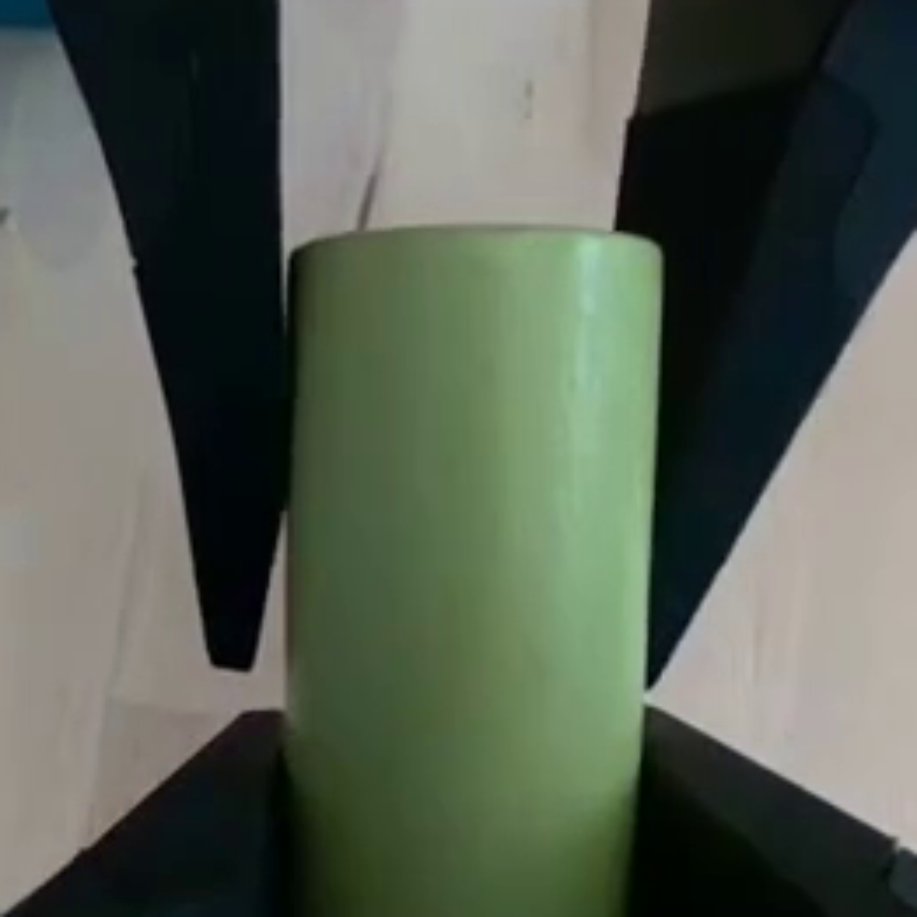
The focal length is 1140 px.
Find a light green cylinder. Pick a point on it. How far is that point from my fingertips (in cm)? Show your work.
Where the fingertips would meet: at (431, 771), depth ≈ 10.9 cm
Light green cylinder: at (477, 330), depth ≈ 7.9 cm
Forward = object depth − fingertip depth = 7.9 − 10.9 = -3.0 cm
Right of the fingertips ≈ 0.0 cm
Down from the fingertips ≈ -3.6 cm
Total distance = √(forward² + right² + down²) = √((-3.0)² + 0.0² + (-3.6)²) = 4.7 cm
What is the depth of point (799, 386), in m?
0.090
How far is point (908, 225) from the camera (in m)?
0.085
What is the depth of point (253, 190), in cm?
8.0
